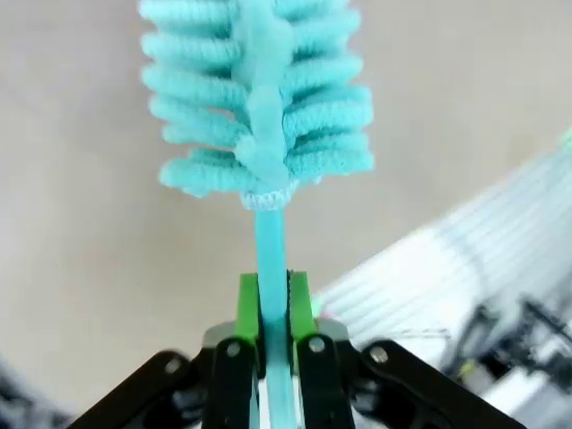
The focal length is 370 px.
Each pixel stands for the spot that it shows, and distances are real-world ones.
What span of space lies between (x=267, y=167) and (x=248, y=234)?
21.9cm

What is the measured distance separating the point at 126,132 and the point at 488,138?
33.3 cm

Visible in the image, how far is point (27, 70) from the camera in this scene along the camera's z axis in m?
0.215

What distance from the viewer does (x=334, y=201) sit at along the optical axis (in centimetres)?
32.2

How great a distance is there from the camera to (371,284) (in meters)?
0.532

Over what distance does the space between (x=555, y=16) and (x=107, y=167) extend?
477mm

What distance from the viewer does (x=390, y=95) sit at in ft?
0.967

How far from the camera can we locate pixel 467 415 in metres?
0.074

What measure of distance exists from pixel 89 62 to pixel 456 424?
28.5cm

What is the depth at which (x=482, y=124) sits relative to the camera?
0.329m

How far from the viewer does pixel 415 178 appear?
0.333 metres

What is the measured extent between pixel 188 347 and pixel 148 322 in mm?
49

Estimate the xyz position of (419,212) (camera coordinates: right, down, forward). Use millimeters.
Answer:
(130, -2, 350)

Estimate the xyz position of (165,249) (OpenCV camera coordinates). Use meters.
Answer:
(-0.100, 0.029, 0.298)

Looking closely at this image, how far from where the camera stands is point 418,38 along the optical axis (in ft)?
0.918

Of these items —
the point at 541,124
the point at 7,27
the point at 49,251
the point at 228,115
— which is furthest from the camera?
the point at 541,124

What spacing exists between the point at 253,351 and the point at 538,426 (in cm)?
113.8

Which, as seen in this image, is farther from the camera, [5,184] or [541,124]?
[541,124]

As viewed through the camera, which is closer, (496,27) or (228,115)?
(228,115)

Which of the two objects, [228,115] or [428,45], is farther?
[428,45]

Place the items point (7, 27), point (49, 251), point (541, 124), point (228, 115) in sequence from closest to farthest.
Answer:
point (228, 115) → point (7, 27) → point (49, 251) → point (541, 124)

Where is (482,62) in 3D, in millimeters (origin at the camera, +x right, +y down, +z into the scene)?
(186, -143, 301)

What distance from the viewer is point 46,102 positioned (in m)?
0.228
